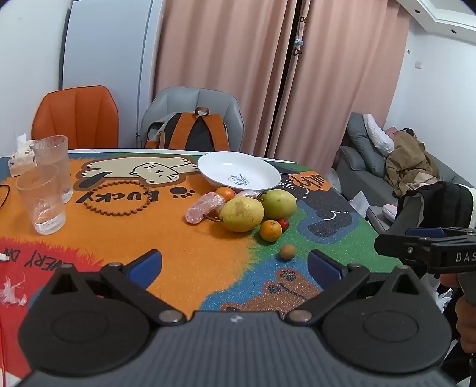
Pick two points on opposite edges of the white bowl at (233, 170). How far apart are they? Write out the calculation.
Physical span: about 20.4 cm
Edges: (197, 167), (280, 174)
Span in the image = sqrt((280 - 197)^2 + (174 - 167)^2) = 83 px
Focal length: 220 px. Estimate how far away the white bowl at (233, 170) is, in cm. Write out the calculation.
Depth = focal length * physical span / span in the image = 220 * 20.4 / 83 = 54.1 cm
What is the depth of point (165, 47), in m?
1.243
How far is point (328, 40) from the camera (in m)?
1.417
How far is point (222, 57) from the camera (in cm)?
138.2
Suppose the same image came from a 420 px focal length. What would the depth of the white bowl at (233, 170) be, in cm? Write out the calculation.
Depth = focal length * physical span / span in the image = 420 * 20.4 / 83 = 103.2 cm
